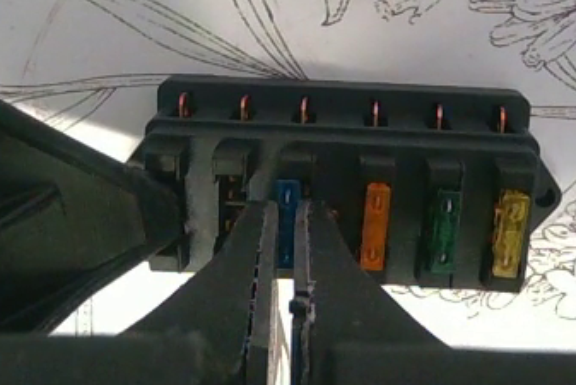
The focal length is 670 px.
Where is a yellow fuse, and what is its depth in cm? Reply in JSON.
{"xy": [511, 214], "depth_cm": 14.6}
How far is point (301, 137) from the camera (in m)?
0.156
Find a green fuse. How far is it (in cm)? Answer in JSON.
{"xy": [446, 202], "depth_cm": 14.7}
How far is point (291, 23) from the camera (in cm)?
17.3
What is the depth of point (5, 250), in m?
0.119
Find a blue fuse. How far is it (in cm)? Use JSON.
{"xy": [286, 189], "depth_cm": 15.1}
